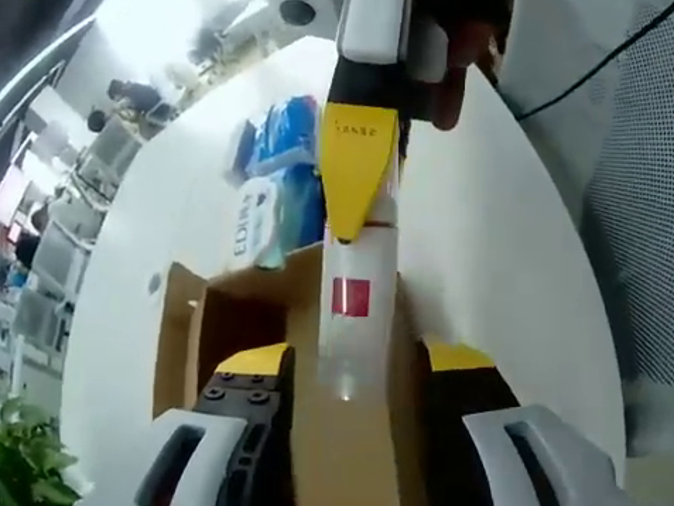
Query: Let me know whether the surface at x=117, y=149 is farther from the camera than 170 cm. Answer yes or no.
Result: Yes.
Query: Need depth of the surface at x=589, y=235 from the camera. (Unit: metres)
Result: Its depth is about 0.209 m.
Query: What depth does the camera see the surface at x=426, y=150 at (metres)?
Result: I'd say 0.316 m.
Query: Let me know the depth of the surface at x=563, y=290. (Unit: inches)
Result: Depth: 7.5 in.
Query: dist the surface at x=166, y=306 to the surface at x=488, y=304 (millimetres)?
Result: Around 342 mm.
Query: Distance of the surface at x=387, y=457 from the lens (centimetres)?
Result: Approximately 19.7 cm.
